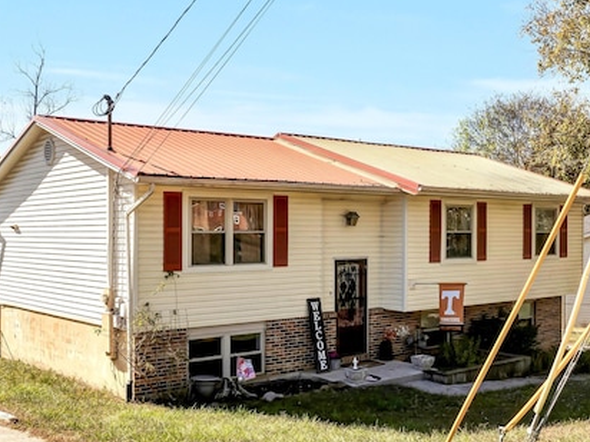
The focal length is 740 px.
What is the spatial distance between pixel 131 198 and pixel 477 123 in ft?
119

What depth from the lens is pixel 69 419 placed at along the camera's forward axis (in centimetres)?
1004

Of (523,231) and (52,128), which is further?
(523,231)

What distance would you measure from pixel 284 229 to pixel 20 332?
21.3 feet

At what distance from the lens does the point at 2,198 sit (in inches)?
669

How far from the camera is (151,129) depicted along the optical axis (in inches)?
624

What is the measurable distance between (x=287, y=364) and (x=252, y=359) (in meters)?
0.76

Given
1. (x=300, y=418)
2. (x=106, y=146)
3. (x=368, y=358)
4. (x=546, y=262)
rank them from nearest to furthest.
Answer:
(x=300, y=418) < (x=106, y=146) < (x=368, y=358) < (x=546, y=262)

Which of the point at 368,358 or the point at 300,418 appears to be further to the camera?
the point at 368,358

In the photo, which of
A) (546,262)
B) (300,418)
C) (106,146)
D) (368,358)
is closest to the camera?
(300,418)

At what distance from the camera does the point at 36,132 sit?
49.9 ft

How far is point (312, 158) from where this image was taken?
17061 mm

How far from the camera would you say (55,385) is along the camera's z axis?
13453 mm

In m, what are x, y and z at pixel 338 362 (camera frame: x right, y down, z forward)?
(0.90, 2.90, 15.06)

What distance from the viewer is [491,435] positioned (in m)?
9.85

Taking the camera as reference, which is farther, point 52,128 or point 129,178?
point 52,128

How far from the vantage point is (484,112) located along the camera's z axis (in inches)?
1774

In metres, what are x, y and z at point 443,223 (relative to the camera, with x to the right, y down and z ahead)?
(3.31, 0.06, 16.34)

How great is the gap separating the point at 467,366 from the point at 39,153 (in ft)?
32.7

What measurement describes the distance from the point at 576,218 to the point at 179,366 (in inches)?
494

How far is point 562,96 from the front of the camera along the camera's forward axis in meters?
21.7

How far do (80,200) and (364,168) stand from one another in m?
5.97

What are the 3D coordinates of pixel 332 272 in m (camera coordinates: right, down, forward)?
(0.79, 1.07, 15.22)
